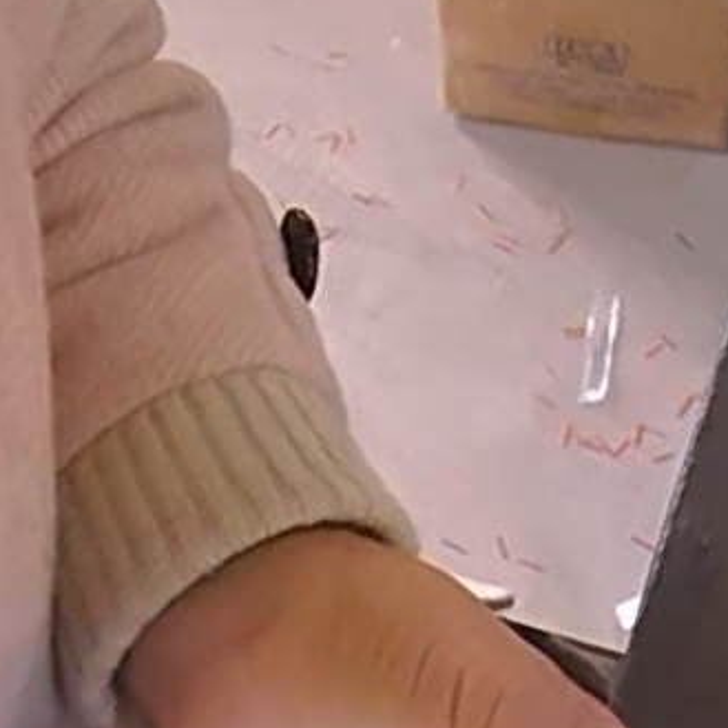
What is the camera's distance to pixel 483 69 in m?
1.28

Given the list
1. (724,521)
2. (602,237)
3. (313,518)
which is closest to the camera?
(313,518)

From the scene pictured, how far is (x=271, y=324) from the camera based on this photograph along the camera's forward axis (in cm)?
35.4

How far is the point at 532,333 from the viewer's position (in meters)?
1.22

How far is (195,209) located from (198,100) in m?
0.04

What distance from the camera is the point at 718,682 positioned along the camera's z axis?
13.89 inches

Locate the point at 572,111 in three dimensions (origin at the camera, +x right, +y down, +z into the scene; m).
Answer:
(0.190, -0.231, 1.279)

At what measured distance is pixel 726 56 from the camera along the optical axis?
1.19 meters

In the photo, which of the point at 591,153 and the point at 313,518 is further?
the point at 591,153

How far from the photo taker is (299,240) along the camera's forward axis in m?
0.39

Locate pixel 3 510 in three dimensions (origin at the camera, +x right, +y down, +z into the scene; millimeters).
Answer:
(-67, 27, 282)

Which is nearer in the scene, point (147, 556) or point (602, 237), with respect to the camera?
point (147, 556)

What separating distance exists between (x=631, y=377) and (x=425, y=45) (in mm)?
434

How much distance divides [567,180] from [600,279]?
12.3 cm

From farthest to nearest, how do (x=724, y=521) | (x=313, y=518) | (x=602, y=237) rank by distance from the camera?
(x=602, y=237) > (x=724, y=521) > (x=313, y=518)

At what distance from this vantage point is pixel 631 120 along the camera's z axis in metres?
1.27

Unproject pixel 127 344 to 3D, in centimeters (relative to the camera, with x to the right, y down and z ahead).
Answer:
(-5.4, -0.5, 33.6)

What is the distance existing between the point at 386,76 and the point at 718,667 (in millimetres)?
1113

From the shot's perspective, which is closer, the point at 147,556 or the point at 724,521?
the point at 147,556

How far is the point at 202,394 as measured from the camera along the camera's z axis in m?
0.33

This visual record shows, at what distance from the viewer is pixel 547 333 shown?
1219 millimetres

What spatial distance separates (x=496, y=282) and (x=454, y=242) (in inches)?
2.27
